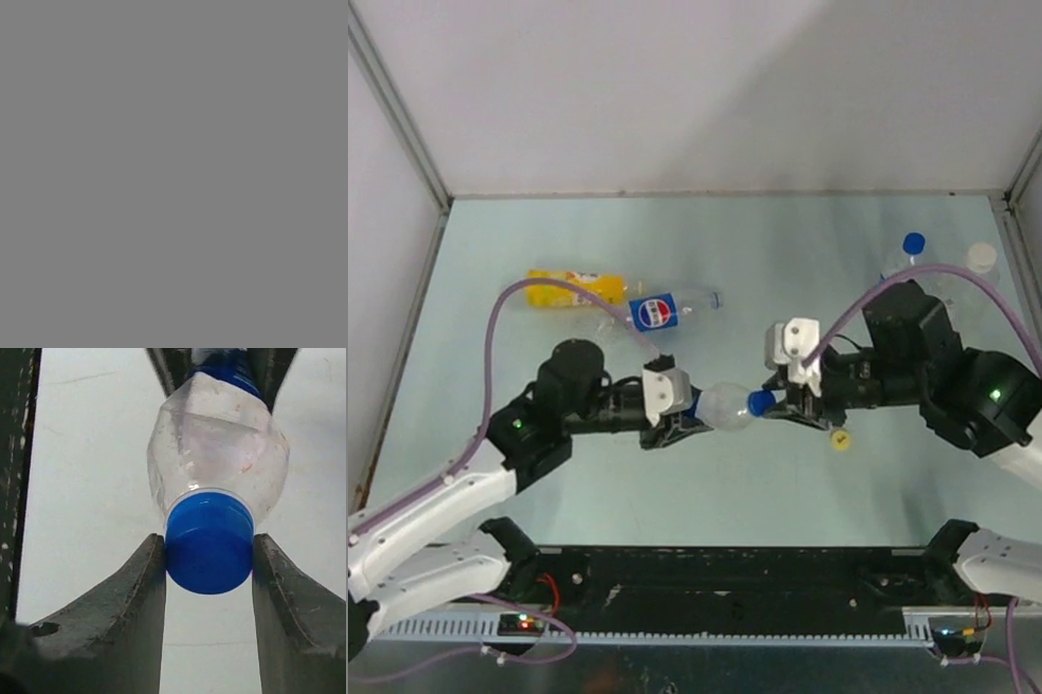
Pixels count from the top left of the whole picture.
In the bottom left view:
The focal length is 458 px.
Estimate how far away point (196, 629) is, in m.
0.420
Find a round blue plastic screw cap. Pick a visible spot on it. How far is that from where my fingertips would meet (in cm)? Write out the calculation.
Where the fingertips would meet: pixel (208, 542), depth ~ 14.9 cm
Round blue plastic screw cap: pixel (208, 530), depth ~ 13.8 cm
Ahead = object depth - fingertip depth = 13.8 - 14.9 = -1.1 cm
Right of the fingertips ~ 0.0 cm
Down from the fingertips ~ -0.5 cm
Distance = sqrt(ahead**2 + right**2 + down**2) = sqrt((-1.1)**2 + 0.0**2 + (-0.5)**2) = 1.2 cm
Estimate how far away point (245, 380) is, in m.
0.216
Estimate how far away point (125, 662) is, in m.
0.074
